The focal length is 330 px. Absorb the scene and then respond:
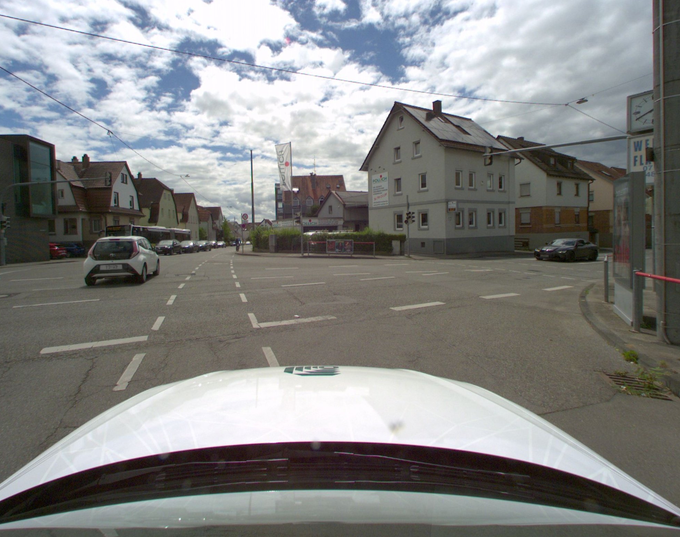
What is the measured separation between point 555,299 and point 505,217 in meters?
23.8

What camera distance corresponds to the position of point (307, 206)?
6001cm

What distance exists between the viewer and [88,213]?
1308 inches

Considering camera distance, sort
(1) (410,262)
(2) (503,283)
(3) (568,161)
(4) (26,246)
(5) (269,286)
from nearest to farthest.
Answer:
(5) (269,286) < (2) (503,283) < (1) (410,262) < (4) (26,246) < (3) (568,161)

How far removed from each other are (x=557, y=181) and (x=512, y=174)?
25.3ft

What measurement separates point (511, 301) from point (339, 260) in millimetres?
12304

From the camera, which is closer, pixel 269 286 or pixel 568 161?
pixel 269 286

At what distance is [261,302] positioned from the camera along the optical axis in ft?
24.1

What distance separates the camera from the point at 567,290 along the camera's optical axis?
10.8m

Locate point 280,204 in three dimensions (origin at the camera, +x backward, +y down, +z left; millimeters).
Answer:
(-63881, -12376, 11811)

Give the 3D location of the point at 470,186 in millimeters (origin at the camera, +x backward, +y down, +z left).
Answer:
(-27675, -6608, -10368)

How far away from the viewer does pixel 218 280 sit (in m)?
10.2

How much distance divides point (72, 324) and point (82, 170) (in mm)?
40753

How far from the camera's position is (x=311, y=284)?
9.83 m

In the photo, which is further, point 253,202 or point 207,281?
point 253,202

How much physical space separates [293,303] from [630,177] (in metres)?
6.34

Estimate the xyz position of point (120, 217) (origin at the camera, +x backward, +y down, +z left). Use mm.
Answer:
(-36569, -5836, 25878)

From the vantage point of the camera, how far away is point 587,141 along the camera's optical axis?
561 inches

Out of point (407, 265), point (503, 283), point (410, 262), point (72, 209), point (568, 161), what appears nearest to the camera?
point (503, 283)

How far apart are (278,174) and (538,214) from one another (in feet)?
86.7

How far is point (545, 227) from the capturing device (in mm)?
34894

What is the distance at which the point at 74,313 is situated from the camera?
5793 mm

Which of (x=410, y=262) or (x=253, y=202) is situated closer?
(x=410, y=262)
